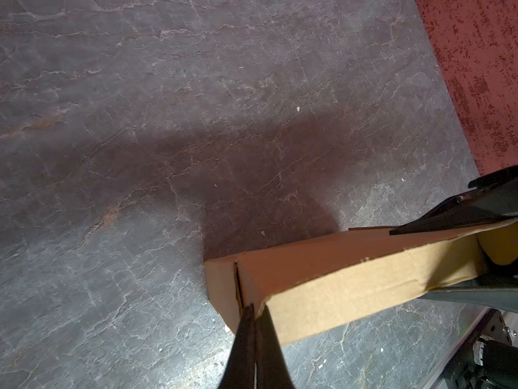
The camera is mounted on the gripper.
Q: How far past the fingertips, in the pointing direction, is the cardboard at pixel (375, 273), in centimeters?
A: Approx. 3 cm.
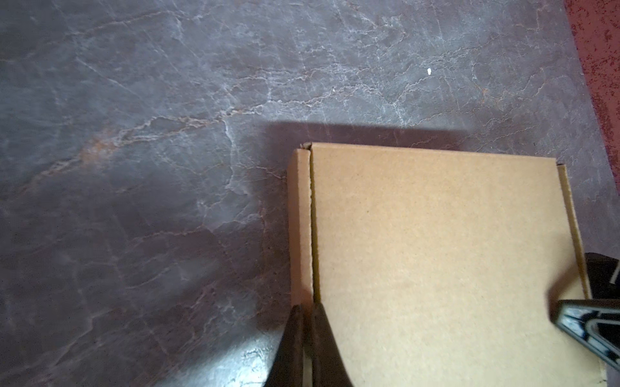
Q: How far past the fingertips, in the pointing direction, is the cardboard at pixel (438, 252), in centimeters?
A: Approx. 3 cm.
